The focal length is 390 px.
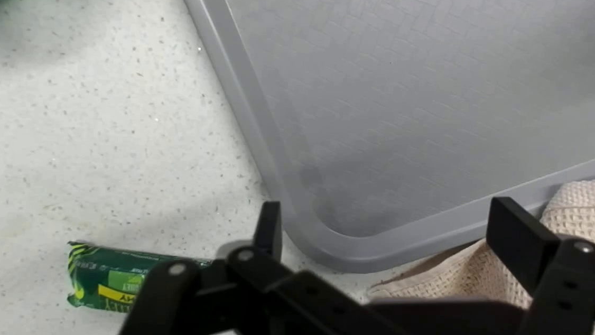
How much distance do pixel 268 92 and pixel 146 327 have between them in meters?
0.19

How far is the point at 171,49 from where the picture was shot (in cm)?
25.1

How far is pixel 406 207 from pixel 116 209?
0.21 metres

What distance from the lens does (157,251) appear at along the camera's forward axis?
0.949 ft

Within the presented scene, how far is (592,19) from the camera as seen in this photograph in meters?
0.23

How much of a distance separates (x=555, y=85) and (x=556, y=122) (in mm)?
24

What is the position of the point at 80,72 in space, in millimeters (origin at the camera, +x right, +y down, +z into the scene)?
(-141, -62, 258)

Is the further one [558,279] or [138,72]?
[138,72]

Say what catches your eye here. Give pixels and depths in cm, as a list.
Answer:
- green-wrapped bar (108,276): 26.8 cm
- grey tray (420,91): 24.6 cm

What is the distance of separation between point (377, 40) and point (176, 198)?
0.569 ft

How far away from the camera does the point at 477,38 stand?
23.6 cm

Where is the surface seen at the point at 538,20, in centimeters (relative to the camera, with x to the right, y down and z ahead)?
(14.8, -9.0, 23.1)

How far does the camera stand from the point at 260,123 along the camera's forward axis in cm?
24.5

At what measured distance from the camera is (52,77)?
0.852 feet

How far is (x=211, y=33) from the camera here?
22.8cm

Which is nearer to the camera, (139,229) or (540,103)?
(540,103)

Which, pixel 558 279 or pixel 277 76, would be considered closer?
pixel 558 279

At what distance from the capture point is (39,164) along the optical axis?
276 millimetres
